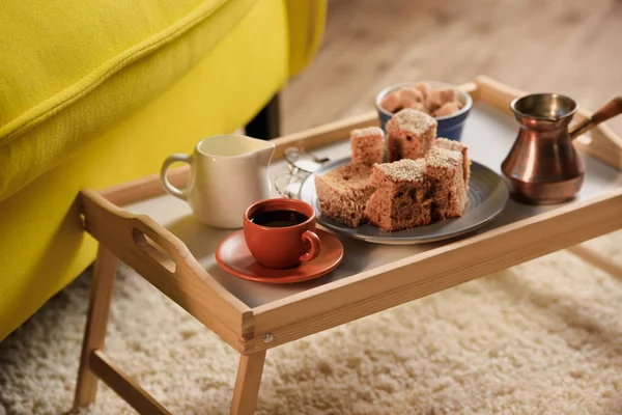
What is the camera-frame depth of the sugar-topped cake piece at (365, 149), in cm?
179.5
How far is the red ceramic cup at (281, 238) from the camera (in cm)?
165.0
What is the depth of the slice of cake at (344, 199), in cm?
174.0
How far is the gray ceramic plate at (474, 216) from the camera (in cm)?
174.0
